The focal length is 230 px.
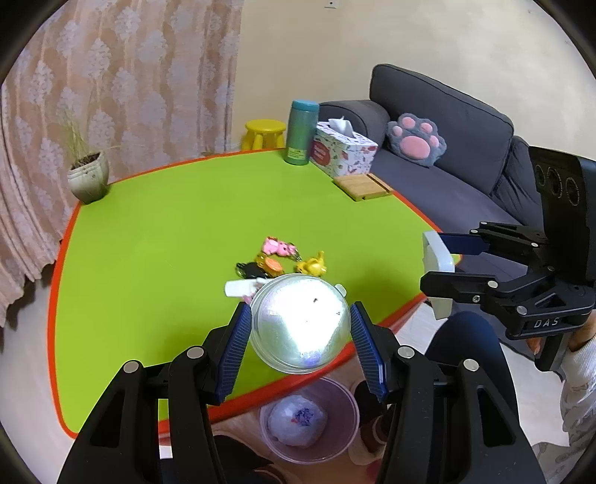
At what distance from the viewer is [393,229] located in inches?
16.00

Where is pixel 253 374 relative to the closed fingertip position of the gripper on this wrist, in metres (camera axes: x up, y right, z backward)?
(-0.086, -0.047, -0.069)

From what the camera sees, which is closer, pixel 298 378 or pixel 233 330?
pixel 233 330

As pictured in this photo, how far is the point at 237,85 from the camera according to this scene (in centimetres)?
120.0

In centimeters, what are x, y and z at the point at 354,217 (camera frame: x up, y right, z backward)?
(6.5, 9.9, -41.2)

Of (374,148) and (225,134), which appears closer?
(374,148)

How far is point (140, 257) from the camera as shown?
26.9cm

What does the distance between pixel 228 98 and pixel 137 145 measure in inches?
23.02

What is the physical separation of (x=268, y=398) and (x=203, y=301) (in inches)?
5.17

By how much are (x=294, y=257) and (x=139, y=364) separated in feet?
0.850

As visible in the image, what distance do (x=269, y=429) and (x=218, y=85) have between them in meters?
1.564

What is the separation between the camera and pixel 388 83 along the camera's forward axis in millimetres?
807

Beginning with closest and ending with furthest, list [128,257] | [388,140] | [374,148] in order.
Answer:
[128,257], [374,148], [388,140]

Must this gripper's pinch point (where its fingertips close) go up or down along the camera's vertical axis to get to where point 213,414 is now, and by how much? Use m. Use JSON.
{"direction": "down", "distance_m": 0.116}

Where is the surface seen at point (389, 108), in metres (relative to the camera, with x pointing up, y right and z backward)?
(0.689, 0.425, -0.879)

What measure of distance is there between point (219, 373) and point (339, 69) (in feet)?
5.490

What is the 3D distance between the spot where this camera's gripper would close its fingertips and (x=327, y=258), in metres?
0.201

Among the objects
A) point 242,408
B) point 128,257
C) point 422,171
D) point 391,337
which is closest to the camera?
point 391,337

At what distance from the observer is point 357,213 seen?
42.0 cm

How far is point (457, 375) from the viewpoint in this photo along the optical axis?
2.39 inches

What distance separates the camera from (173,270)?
0.266m

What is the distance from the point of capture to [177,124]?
93.9 cm

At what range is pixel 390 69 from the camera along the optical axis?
0.771 metres

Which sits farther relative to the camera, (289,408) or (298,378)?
(289,408)

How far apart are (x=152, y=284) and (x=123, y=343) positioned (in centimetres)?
8.8

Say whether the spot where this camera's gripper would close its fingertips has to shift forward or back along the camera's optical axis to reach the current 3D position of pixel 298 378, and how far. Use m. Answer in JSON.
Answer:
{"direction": "forward", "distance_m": 0.073}

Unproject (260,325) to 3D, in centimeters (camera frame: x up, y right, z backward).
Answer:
(-3.8, -2.1, -11.5)
